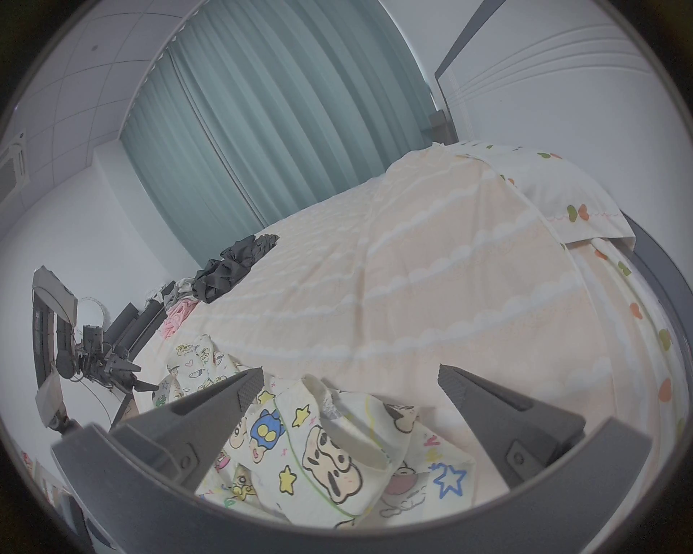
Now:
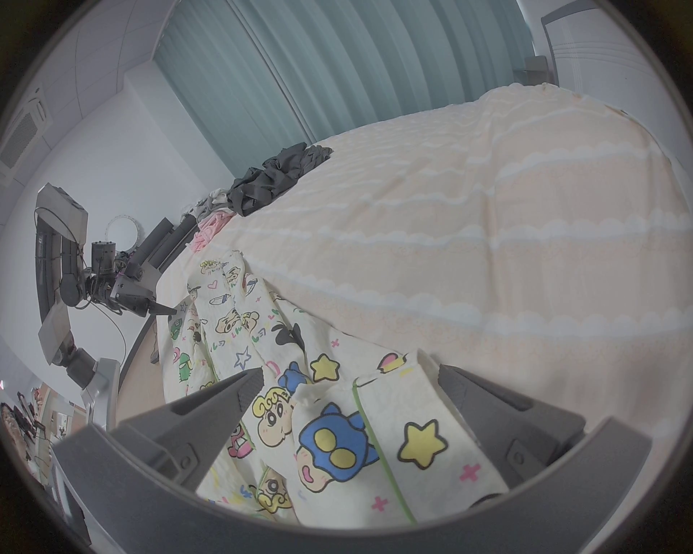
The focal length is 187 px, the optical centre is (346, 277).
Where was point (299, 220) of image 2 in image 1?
[251, 305]
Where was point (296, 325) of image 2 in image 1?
hidden
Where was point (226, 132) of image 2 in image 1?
[186, 219]
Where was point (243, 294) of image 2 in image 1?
[214, 366]
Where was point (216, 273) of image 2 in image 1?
[190, 354]
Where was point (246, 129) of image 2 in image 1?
[204, 216]
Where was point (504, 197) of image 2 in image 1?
[368, 269]
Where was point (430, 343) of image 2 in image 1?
[322, 372]
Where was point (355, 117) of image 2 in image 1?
[297, 199]
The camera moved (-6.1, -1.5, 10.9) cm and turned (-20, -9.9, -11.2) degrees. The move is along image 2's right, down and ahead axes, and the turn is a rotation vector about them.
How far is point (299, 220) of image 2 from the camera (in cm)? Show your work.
In image 1: (251, 305)
Lens distortion: small
Without the rotation = (251, 305) rotated by (20, 9.9, 11.2) degrees = (290, 224)
Parallax in x = 290 − 299 = -9 px, too small to triangulate
Depth ≈ 35.3 cm
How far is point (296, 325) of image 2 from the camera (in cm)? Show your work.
In image 1: hidden, so can't triangulate
Depth ≈ 17.1 cm
